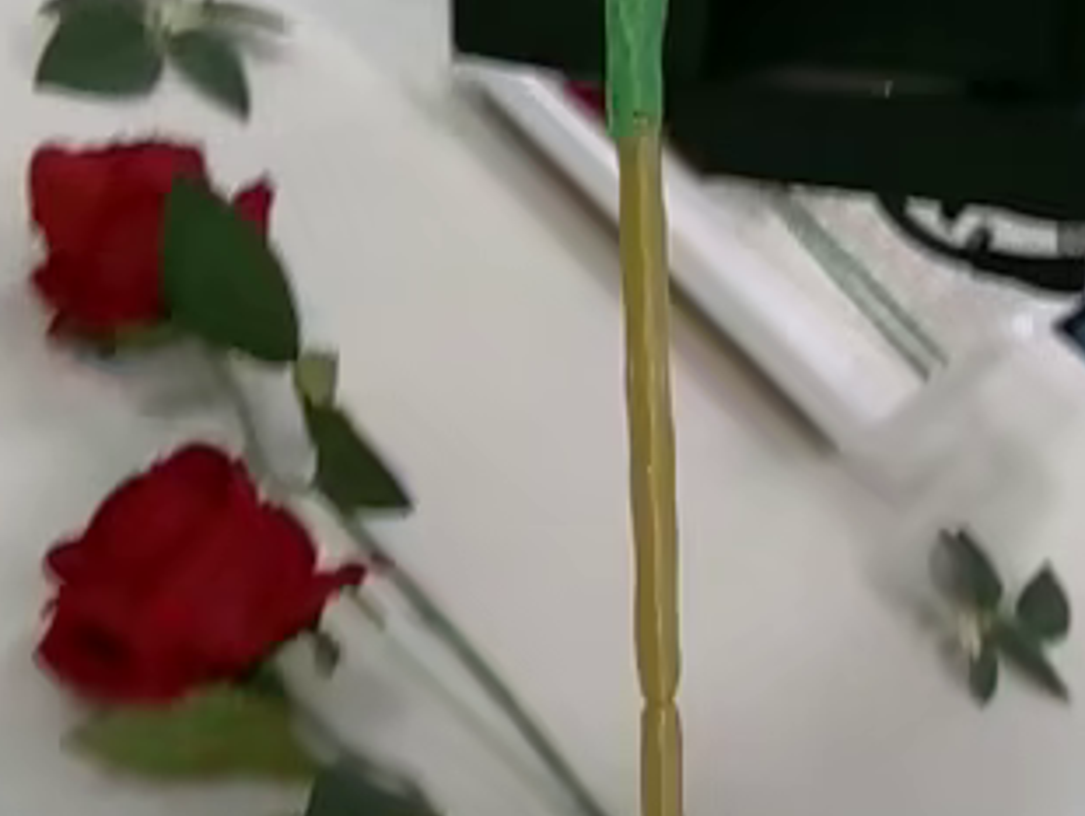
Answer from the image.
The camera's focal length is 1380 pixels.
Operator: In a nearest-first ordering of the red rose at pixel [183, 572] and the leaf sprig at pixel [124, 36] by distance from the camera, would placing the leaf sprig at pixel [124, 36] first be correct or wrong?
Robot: wrong
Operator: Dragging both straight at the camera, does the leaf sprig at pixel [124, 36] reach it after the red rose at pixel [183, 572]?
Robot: yes
